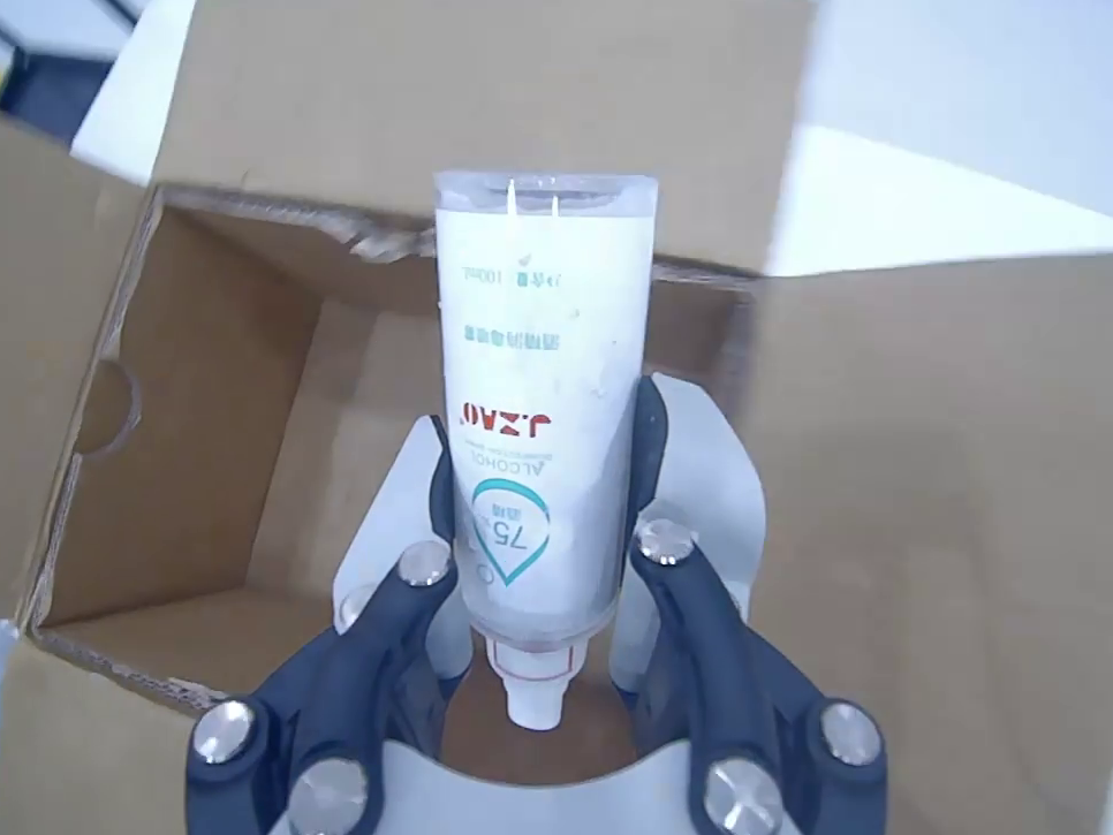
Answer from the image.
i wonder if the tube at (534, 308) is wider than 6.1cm No.
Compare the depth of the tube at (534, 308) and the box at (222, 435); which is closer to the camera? tube
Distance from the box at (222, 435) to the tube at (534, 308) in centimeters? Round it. 34
